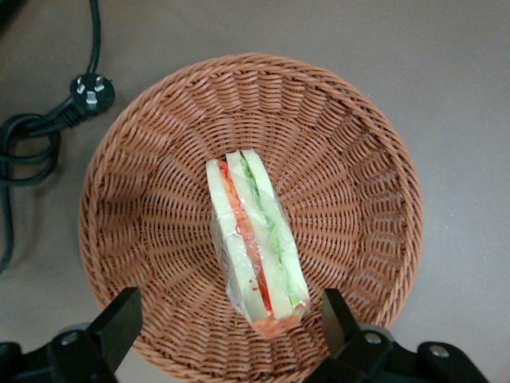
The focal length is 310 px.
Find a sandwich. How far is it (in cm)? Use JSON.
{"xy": [259, 261], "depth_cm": 21.5}
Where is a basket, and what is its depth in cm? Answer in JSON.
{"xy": [337, 161], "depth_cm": 29.9}
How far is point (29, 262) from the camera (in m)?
0.312
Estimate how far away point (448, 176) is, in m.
0.320
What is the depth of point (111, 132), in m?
0.250
